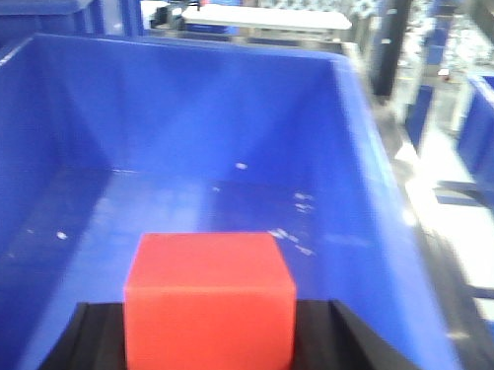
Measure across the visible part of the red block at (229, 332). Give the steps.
Actual size ≈ 3.4 cm
Opposite edges: (125, 332), (293, 332)
Size in pixels = 293 − 125 = 168 px
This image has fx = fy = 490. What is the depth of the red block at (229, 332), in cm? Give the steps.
Depth = focal length × actual size / size in pixels = 490 × 3.4 / 168 = 9.9 cm
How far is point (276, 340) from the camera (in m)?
0.100
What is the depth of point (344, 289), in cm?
37.6
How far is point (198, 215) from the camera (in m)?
0.557
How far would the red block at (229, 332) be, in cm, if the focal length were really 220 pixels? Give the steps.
Depth = focal length × actual size / size in pixels = 220 × 3.4 / 168 = 4.5 cm
